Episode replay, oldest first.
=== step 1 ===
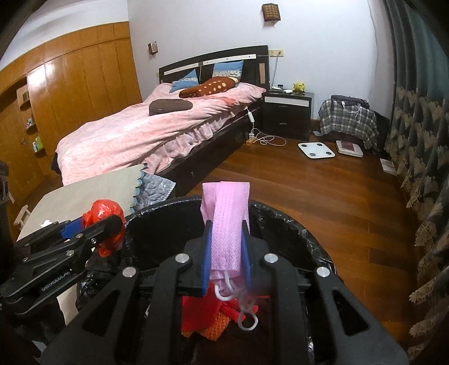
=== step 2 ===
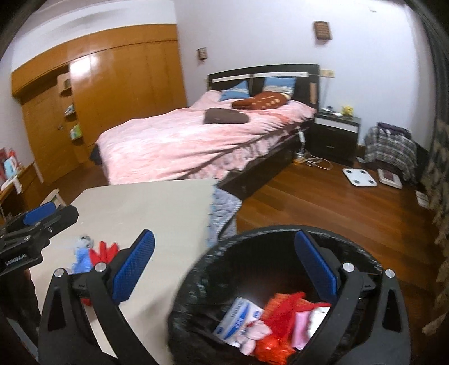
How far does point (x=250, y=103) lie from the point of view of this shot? The camera is 1.44 m from point (x=250, y=103).
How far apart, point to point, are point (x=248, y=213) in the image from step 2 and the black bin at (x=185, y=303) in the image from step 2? About 0.93 m.
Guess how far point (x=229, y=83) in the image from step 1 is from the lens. I'd estimate 1.55 m.
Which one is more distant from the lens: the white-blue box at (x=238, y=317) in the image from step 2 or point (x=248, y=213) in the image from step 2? Point (x=248, y=213) in the image from step 2.
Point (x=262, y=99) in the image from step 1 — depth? The camera is 1.57 m from point (x=262, y=99) in the image from step 1.
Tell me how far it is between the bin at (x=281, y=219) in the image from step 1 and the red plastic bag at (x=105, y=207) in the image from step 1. 0.23 m or so.
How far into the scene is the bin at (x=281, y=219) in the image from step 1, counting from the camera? Somewhere near 0.25 m.
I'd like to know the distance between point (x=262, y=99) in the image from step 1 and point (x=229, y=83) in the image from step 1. It comes to 0.38 m.
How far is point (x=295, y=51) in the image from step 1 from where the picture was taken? Looks like 1.33 m.
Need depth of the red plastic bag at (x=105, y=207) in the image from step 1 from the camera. Estimated at 0.13 m.
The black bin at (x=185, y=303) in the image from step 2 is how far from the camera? Maybe 0.17 m.
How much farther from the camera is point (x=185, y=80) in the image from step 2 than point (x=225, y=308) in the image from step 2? By about 2.85 m.
